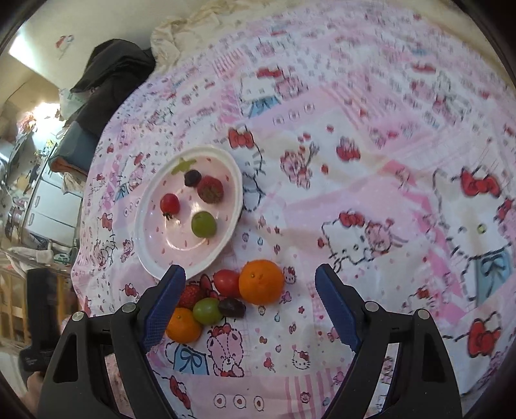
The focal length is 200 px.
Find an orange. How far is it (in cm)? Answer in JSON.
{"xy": [260, 281], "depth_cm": 16.5}
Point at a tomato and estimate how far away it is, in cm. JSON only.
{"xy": [224, 279], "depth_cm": 19.5}
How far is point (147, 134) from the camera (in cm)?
41.2
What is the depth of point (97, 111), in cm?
54.3
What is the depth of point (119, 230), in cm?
33.1
